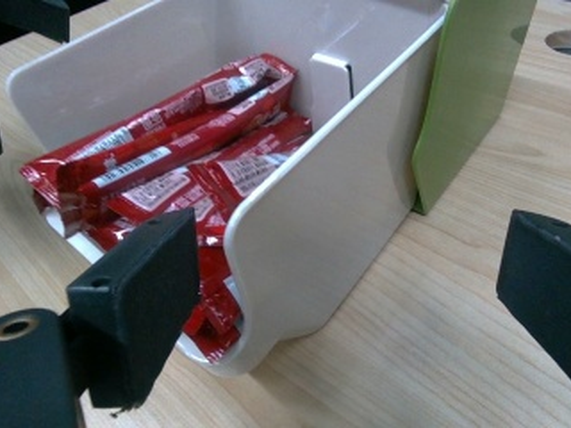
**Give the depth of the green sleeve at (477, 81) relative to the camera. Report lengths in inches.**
7.3

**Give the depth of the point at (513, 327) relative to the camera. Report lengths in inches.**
6.9

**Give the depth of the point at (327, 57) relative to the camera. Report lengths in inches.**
8.1

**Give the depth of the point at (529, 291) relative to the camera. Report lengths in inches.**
3.3

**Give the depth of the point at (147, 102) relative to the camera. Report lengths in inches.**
8.2

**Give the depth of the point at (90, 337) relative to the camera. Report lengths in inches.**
2.5

